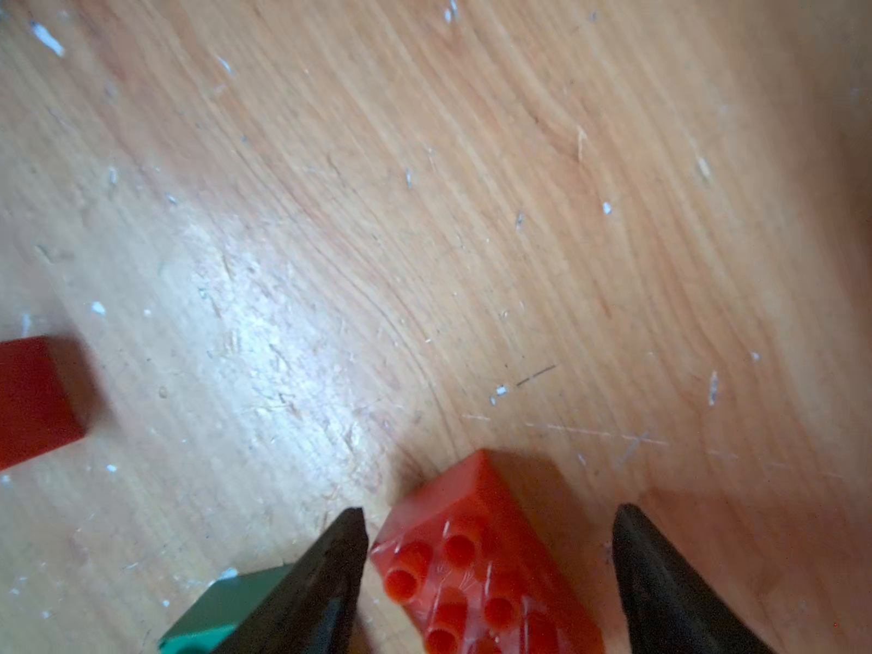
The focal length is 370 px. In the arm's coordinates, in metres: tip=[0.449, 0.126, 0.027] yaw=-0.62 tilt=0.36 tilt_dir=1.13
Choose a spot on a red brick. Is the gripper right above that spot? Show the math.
Red brick: at (476, 566)
Going straight down, the gripper lands at: (493, 529)
Offset right in the image ~ -0.003 m
Offset up in the image ~ -0.002 m
Image right, in the arm's axes = (cos(yaw), sin(yaw)) = (cos(-0.62), sin(-0.62)) = (0.814, -0.581)
Image up, in the arm's axes = (-sin(yaw), cos(yaw)) = (0.581, 0.814)
Move = offset right * image right + offset up * image up = -0.003 * (0.814, -0.581) + (-0.002) * (0.581, 0.814) = (-0.004, 0.000) m
Goal = tip + move = (0.449, 0.126) + (-0.004, 0.000) = (0.445, 0.126) m
Length of the move = sqrt((-0.004)**2 + 0.000**2) = 0.004 m
Lined up (within 0.02 m)? 0.004 < 0.02, so yes
